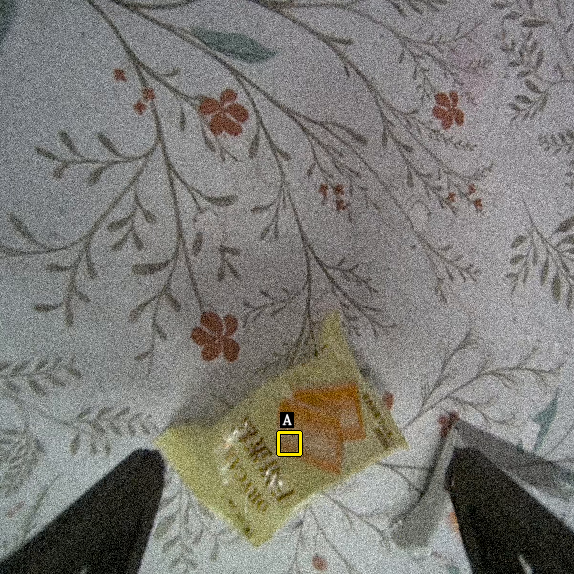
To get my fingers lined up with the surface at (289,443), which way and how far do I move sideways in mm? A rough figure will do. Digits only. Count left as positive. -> 8
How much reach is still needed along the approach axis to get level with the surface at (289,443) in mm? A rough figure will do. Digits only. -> 11
